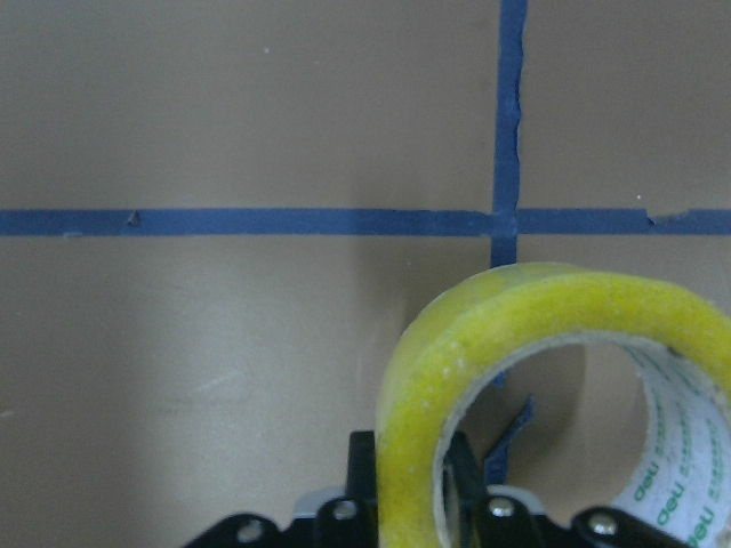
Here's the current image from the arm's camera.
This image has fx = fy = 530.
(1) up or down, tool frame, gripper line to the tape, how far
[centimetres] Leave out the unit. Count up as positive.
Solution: 5.1
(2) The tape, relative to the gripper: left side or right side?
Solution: right
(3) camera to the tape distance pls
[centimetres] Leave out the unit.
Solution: 13.5
